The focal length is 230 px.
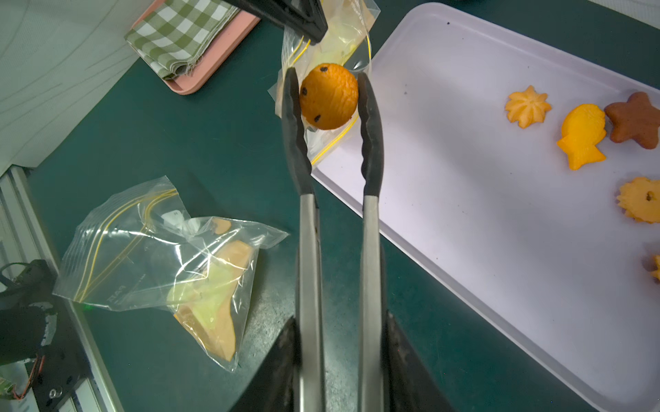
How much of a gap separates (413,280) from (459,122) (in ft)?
0.587

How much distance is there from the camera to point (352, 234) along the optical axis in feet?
0.892

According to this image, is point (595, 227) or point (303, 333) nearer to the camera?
point (303, 333)

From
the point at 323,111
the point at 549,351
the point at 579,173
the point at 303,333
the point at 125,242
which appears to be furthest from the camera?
the point at 125,242

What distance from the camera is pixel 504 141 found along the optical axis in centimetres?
25.9

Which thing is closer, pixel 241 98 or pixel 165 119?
pixel 241 98

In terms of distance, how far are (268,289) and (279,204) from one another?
98 mm

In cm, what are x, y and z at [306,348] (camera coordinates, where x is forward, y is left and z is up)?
(7.1, 1.0, -4.2)

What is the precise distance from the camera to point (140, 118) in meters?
0.398

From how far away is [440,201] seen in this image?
0.258 metres

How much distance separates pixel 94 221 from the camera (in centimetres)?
25.2

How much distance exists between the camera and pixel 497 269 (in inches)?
9.09

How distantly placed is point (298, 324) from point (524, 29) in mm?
401

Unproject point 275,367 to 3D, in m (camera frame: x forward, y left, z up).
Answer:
(0.063, 0.017, -0.043)

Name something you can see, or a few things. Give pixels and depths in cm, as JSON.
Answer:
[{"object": "round orange cookie", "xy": [329, 95], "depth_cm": 11.9}]

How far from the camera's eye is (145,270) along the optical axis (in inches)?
10.53

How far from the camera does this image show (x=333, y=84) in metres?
0.118

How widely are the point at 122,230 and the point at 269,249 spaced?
0.160m
